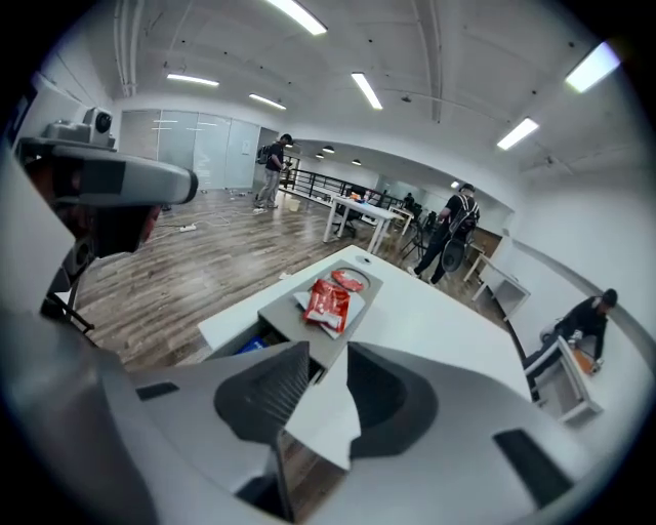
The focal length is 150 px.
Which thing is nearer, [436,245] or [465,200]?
[465,200]

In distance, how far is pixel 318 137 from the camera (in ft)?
13.630

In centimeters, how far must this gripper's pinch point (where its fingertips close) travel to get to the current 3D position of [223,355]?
14.3

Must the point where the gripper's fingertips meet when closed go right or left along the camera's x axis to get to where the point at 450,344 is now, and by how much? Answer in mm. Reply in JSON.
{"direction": "right", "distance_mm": 312}

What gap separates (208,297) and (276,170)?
2988 millimetres

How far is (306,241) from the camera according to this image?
2.338m

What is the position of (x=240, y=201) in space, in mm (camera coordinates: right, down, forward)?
(-2167, -1567, 3277)

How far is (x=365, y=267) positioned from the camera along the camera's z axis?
0.522 m

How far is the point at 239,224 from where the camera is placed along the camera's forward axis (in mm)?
2255

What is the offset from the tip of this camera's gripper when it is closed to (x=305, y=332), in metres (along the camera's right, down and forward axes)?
(-0.023, 0.029, 0.074)

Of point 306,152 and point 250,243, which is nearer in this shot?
point 250,243

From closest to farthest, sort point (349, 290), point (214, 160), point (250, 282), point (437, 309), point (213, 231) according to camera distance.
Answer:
1. point (349, 290)
2. point (437, 309)
3. point (250, 282)
4. point (213, 231)
5. point (214, 160)

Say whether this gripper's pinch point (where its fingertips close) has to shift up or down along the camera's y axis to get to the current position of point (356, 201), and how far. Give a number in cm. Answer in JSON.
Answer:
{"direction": "up", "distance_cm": 101.9}

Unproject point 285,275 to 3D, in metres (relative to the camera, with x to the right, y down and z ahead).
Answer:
(-0.456, 0.094, 1.548)

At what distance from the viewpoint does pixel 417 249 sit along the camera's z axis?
12.189 ft

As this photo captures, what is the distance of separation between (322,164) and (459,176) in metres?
4.716

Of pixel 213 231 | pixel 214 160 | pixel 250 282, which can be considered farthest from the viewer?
pixel 214 160

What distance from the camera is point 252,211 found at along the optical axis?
286.6 cm

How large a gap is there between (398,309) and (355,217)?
2.750m

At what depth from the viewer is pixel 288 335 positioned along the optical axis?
0.170m

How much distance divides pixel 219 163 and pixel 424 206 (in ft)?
22.729

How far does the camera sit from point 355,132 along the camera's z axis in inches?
140.98

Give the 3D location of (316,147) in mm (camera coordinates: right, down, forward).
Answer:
(-509, -4415, 4890)

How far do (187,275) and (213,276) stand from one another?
264 millimetres

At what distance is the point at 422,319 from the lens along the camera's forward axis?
0.367 metres

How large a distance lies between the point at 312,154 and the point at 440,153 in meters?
4.389

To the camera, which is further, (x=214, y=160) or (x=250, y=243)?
(x=214, y=160)
